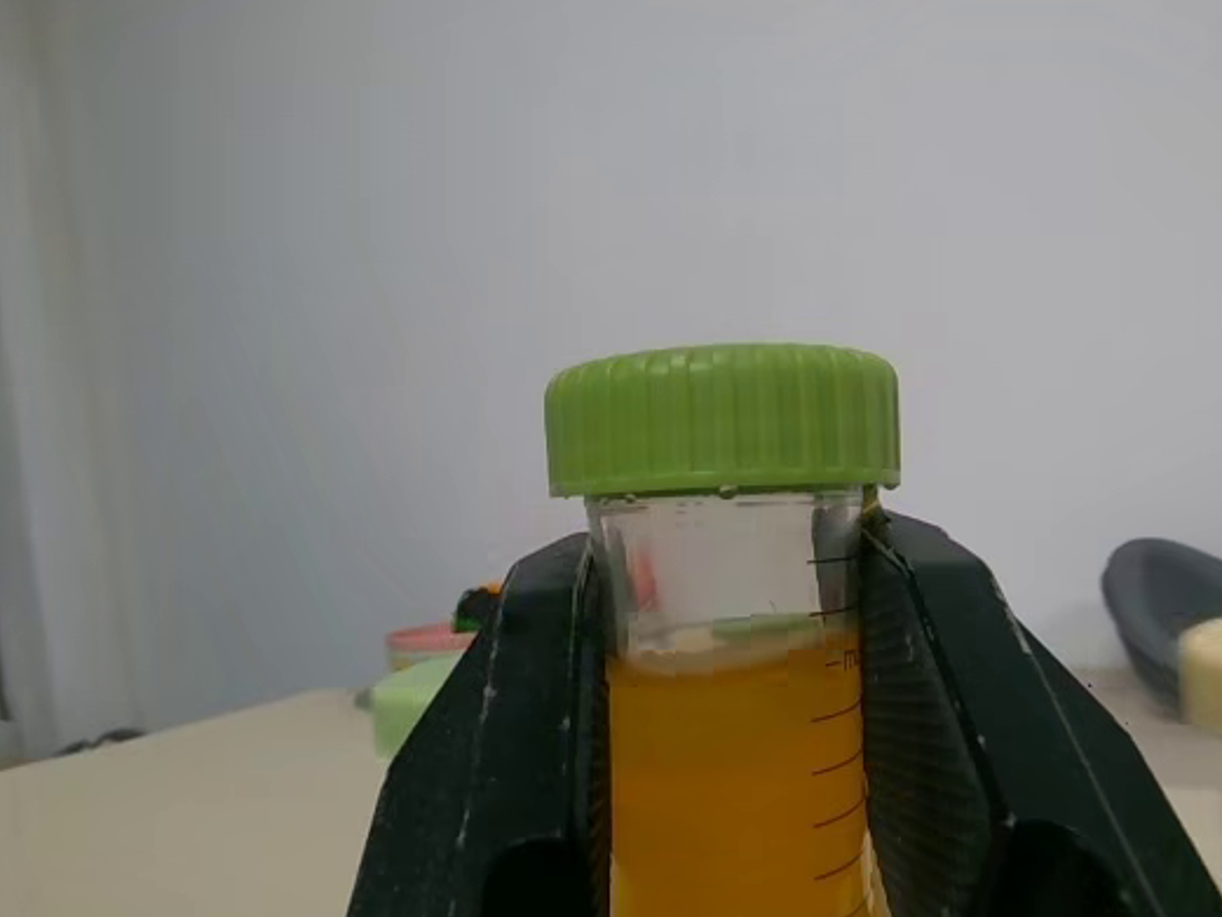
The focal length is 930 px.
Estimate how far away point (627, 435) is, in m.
0.079
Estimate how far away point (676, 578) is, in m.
0.082
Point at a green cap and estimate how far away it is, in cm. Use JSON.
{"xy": [728, 416], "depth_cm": 7.6}
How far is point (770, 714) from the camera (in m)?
0.082
